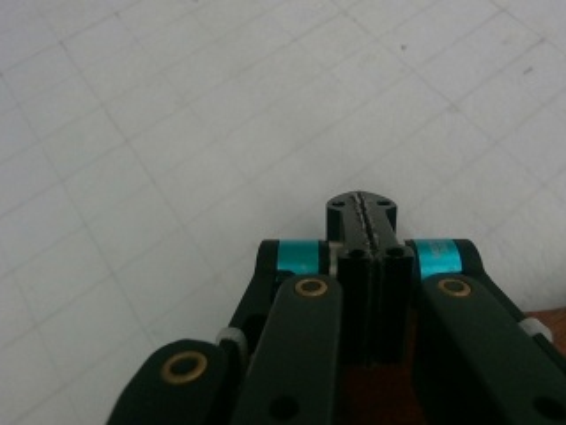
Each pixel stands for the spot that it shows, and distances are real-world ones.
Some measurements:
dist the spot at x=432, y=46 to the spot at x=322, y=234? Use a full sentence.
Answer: The 3D distance between the spot at x=432, y=46 and the spot at x=322, y=234 comes to 3.3 in.
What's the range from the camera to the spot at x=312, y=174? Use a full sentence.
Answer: Measured from the camera, the spot at x=312, y=174 is 4.8 in away.
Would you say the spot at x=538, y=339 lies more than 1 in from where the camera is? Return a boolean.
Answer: True
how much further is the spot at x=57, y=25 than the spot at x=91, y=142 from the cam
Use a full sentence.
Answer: The extra depth of the spot at x=57, y=25 over the spot at x=91, y=142 is 1.0 in.
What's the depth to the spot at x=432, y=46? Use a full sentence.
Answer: The camera's distance to the spot at x=432, y=46 comes out to 5.3 in.
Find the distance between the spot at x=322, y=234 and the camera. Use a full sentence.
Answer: The estimated depth of the spot at x=322, y=234 from the camera is 4.4 in.
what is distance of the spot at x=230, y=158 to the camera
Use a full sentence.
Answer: The camera depth at the spot at x=230, y=158 is 5.0 in.
